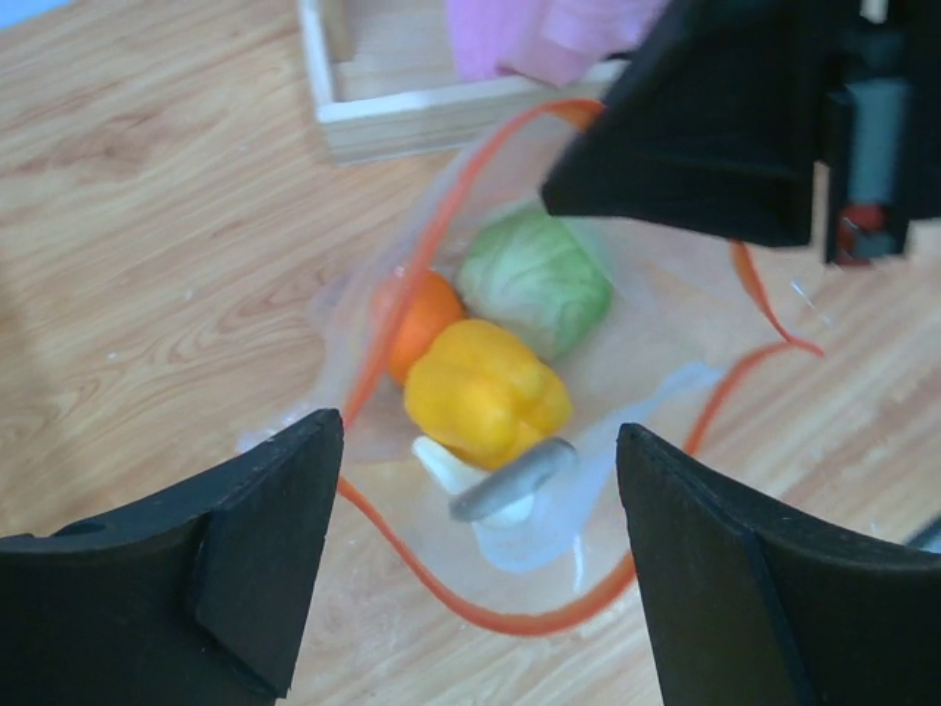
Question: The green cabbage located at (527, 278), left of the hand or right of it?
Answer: right

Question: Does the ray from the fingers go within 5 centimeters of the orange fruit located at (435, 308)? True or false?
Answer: false

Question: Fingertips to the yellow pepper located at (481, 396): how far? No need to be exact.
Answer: 12 centimeters

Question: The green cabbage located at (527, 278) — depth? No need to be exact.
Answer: 32 centimeters

